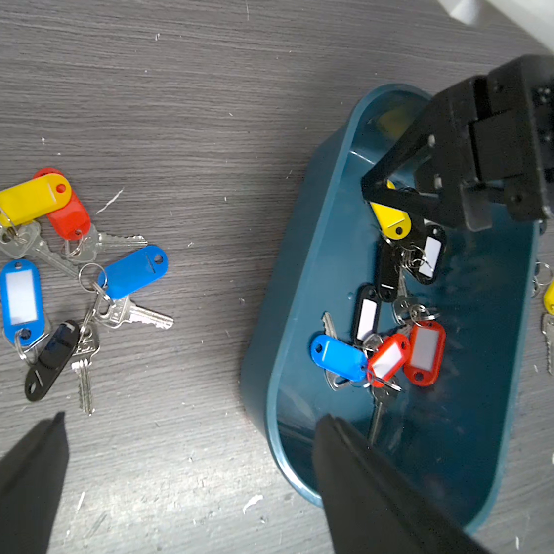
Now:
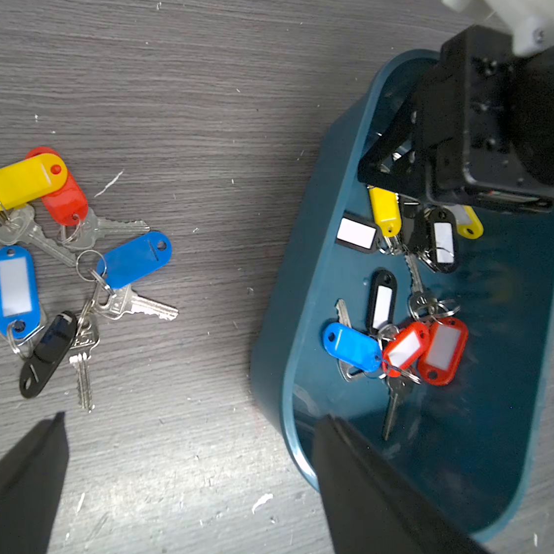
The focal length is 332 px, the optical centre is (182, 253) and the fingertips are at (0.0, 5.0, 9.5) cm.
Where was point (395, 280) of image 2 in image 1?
[379, 295]
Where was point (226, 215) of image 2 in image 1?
[219, 230]
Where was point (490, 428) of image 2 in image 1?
[469, 435]
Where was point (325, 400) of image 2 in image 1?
[312, 408]
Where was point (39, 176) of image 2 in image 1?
[45, 194]
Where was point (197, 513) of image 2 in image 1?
[191, 513]
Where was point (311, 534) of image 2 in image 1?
[299, 534]
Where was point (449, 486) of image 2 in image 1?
[433, 494]
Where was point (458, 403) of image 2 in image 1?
[439, 411]
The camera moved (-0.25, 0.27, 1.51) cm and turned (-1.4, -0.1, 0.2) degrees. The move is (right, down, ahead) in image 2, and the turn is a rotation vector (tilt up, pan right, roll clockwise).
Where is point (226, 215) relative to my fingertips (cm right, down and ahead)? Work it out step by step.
In image 1: (219, 230)
Lens distortion: small
With the camera's turn undone = (219, 230) rotated by (1.4, 0.1, -0.2) degrees = (220, 222)
Disparity in y = 222 − 215 = 7 px, too small to triangulate
Depth ≈ 22.7 cm
Right of the camera ≈ 3.0 cm
Down from the camera ≈ -2.4 cm
Offset = (right, down, depth) − fingertips = (3.0, -2.4, 22.7) − (0.0, 5.0, 9.5) = (3.0, -7.4, 13.2) cm
Would closing now pinch that exact spot? no
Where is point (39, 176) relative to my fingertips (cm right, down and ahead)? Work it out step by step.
In image 1: (45, 194)
Lens distortion: small
With the camera's turn undone = (45, 194) rotated by (1.4, 0.1, -0.2) degrees = (45, 186)
Disparity in y = 186 − 176 = 10 px
Pixels from centre = 186 − 253 = -67 px
Depth = (focal length × move down − pixels from centre × move ahead) / disparity = (332 × 0.27 − (-67) × 1.51) / 10 = (89.64 − (-101.17)) / 10 = 190.81 / 10 = 19.1 cm
Right of the camera ≈ -8.3 cm
Down from the camera ≈ -4.2 cm
Offset = (right, down, depth) − fingertips = (-8.3, -4.2, 19.1) − (0.0, 5.0, 9.5) = (-8.3, -9.2, 9.6) cm
Would closing now pinch that exact spot? no
